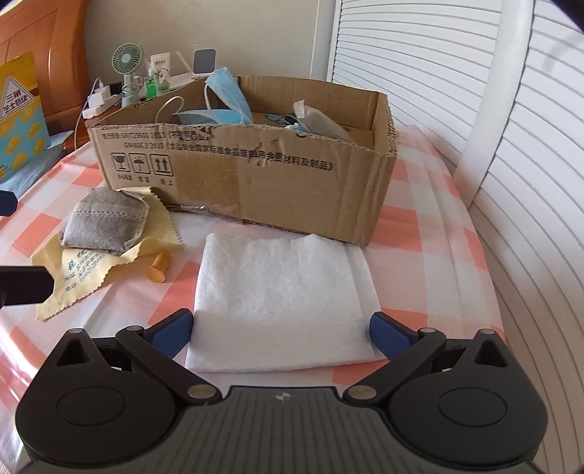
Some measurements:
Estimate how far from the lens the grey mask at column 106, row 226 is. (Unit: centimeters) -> The grey mask at column 106, row 226 sits about 18.2 centimeters away.
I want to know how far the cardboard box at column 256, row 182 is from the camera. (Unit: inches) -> Looks like 7.1 inches.
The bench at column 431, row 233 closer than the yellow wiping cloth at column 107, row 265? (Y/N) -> N
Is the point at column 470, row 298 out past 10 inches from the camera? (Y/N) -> N
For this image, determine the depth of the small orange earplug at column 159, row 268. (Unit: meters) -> Roughly 0.169 meters.
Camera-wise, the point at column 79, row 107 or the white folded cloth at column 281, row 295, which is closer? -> The white folded cloth at column 281, row 295 is in front.
